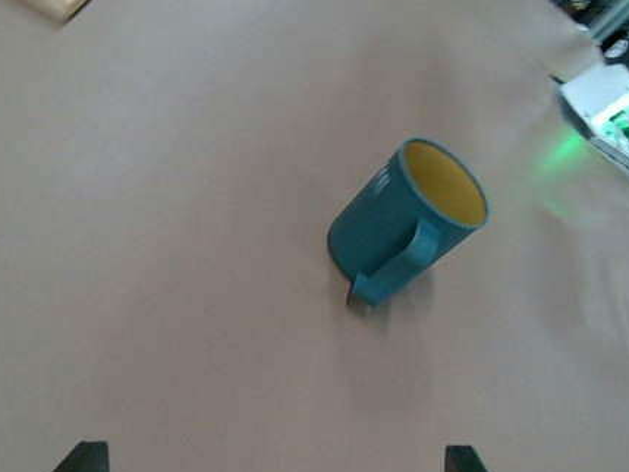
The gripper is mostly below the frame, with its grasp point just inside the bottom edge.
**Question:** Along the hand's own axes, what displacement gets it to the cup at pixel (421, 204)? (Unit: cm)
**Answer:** 7.8 centimetres right, 6.8 centimetres up, 20.6 centimetres forward

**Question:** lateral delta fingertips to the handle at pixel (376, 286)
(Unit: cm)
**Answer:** 5.2 centimetres right

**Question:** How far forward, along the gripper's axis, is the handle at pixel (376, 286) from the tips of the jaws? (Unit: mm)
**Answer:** About 228 millimetres

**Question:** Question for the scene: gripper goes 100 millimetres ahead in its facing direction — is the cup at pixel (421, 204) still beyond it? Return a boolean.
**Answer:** True

